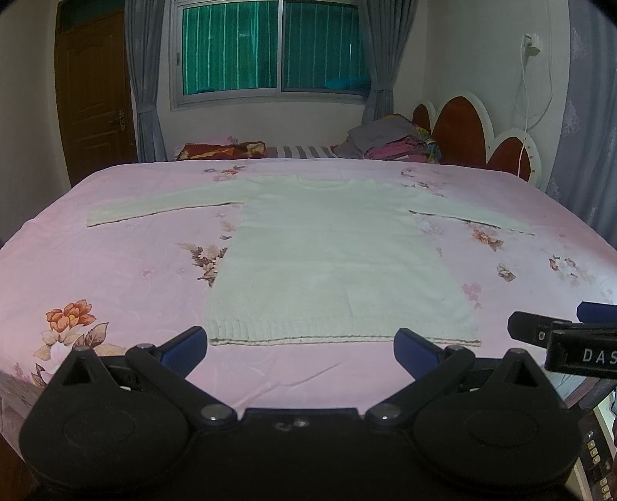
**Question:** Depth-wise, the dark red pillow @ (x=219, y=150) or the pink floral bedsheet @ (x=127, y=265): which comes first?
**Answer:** The pink floral bedsheet sits closer.

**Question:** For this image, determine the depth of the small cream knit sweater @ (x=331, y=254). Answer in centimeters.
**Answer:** Its depth is about 45 centimeters.

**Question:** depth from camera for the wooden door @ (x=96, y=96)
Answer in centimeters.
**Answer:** 155 centimeters or so.

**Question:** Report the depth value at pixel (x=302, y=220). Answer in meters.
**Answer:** Maybe 0.53 meters.

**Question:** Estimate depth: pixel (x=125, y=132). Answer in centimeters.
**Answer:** Looks like 178 centimeters.

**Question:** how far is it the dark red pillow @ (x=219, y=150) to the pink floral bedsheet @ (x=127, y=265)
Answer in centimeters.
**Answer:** approx 140 centimeters

